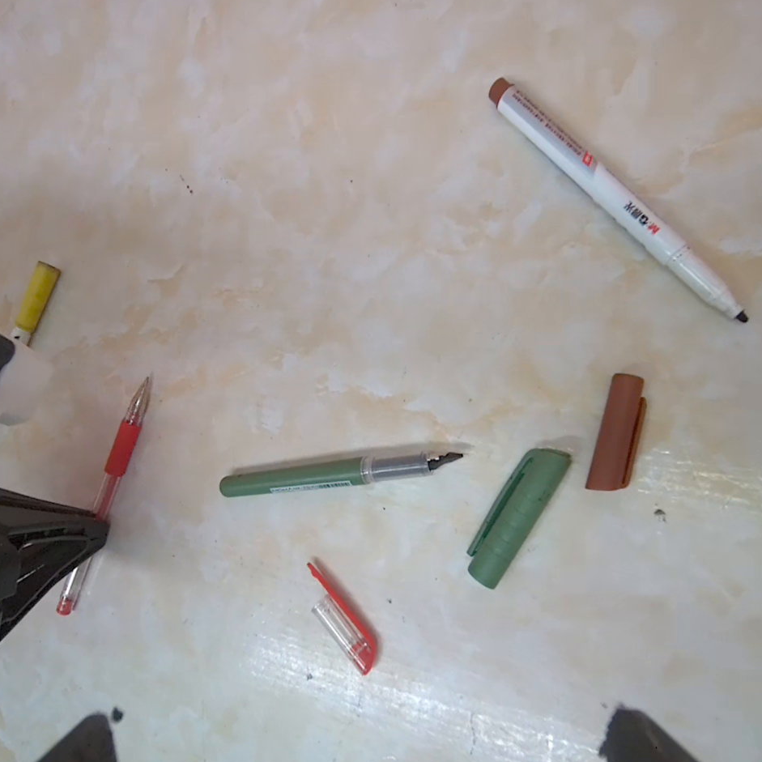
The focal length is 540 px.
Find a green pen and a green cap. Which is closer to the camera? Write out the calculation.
Green pen: at (361, 470), depth ≈ 24.0 cm
Green cap: at (539, 473), depth ≈ 21.0 cm
Comparison: 21.0 < 24.0
Closer to the camera: green cap
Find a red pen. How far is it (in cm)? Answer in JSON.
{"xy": [129, 429], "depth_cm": 30.2}
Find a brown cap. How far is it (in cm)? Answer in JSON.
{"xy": [609, 477], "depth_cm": 20.1}
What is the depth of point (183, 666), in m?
0.28
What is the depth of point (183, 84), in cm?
30.7
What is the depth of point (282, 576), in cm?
26.5
